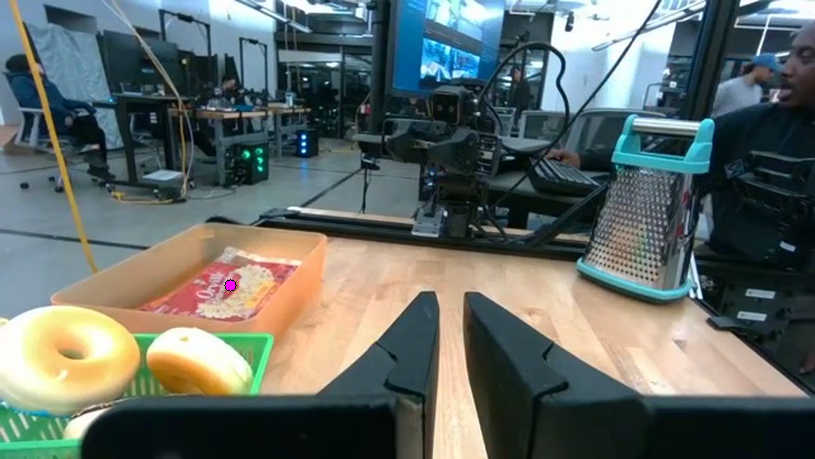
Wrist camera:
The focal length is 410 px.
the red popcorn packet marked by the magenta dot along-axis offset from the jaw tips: 31.9 centimetres
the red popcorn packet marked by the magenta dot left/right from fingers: left: 21.4 centimetres
